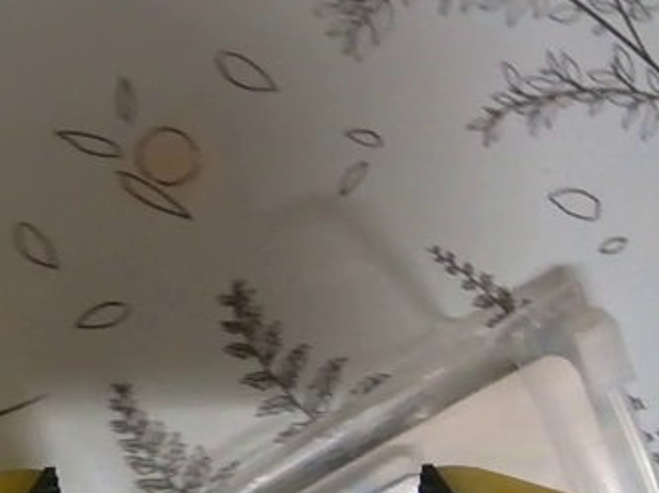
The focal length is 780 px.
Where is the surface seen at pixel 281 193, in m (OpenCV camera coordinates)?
(-0.006, -0.007, 0.100)

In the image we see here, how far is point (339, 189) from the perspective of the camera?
10.3cm

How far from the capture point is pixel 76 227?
9.3cm

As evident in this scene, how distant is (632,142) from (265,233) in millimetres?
55

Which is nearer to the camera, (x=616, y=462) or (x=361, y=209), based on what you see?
(x=361, y=209)

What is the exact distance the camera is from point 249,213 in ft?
0.327

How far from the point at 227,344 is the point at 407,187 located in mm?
32

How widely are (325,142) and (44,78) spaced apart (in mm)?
36

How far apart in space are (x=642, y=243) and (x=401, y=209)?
0.039m

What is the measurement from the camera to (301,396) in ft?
0.353

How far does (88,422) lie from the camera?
0.098 meters

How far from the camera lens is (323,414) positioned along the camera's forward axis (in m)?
0.109

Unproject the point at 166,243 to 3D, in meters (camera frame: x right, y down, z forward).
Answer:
(-0.021, 0.000, 0.097)

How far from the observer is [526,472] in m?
0.122

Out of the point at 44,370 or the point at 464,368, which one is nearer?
the point at 44,370

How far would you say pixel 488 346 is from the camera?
116mm

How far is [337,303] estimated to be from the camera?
10.6cm

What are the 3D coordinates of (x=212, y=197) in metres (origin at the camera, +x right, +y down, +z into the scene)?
(-0.015, -0.006, 0.098)

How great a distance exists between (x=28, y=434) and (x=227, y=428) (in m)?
0.026

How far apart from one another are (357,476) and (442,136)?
49mm
